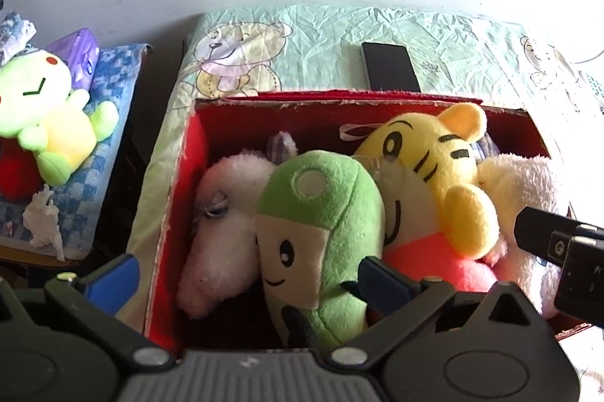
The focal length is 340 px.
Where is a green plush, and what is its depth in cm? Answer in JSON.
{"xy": [321, 211], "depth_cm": 15.7}
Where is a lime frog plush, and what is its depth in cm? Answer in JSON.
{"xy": [23, 102], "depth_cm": 32.2}
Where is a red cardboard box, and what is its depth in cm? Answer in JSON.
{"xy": [219, 127], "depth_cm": 26.9}
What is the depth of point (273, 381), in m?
0.052
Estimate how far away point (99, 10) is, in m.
0.578
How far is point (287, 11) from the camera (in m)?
0.549
